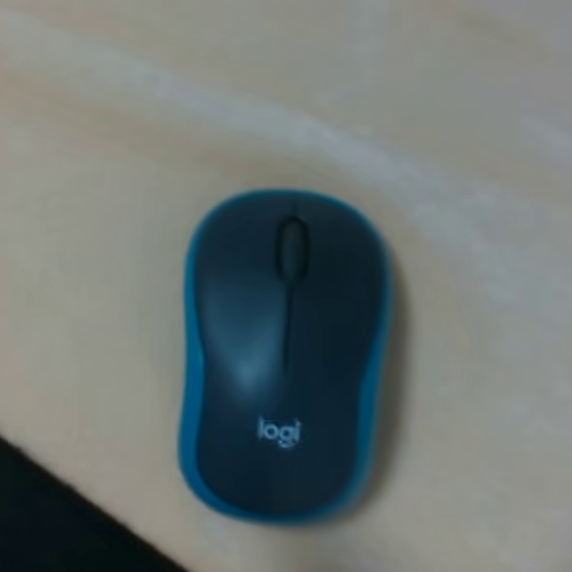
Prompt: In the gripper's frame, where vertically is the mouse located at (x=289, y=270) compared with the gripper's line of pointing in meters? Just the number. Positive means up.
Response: 0.005

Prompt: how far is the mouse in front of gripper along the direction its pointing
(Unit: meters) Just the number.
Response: 0.104

